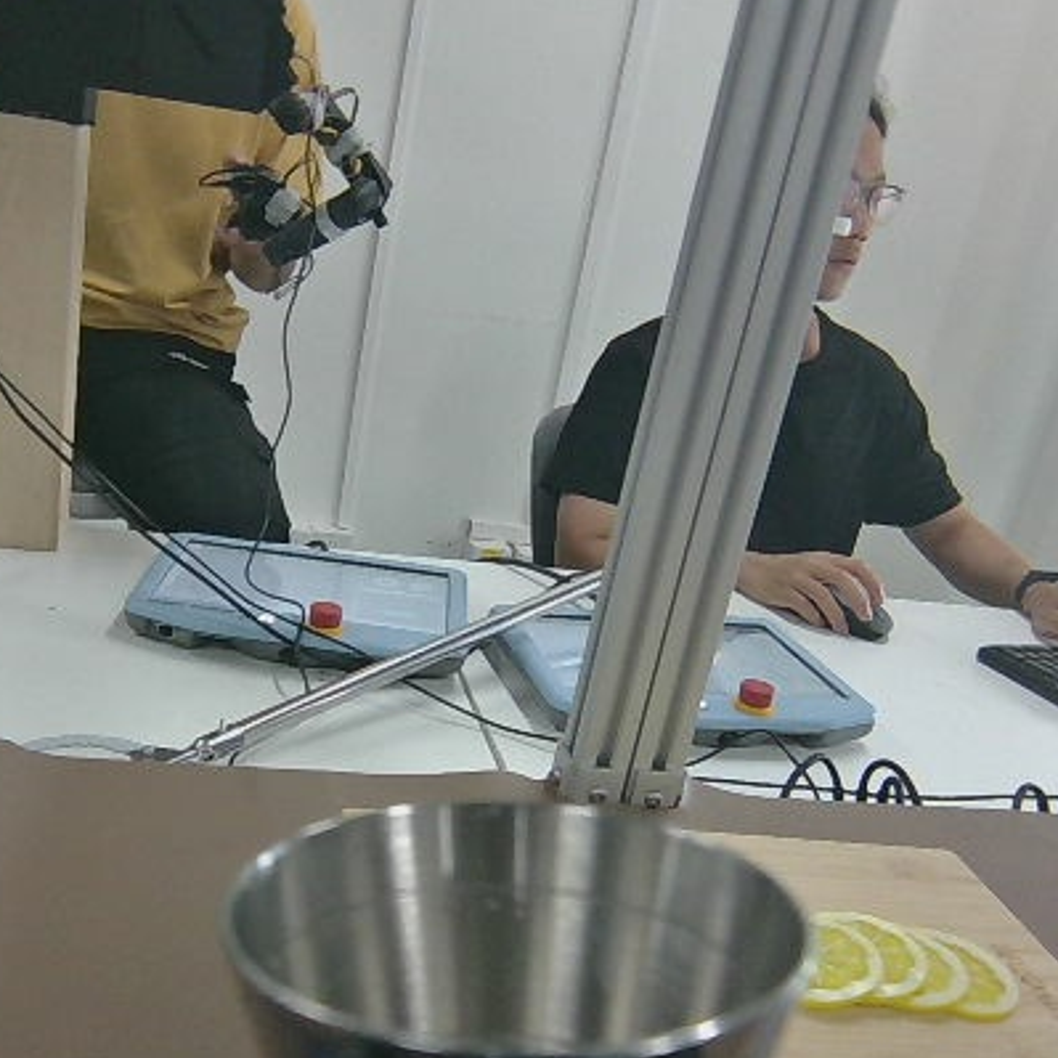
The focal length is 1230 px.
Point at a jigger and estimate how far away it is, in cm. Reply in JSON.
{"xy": [518, 1008], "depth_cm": 16.5}
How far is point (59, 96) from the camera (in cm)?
106.3
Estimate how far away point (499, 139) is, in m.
2.389
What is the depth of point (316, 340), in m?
2.480
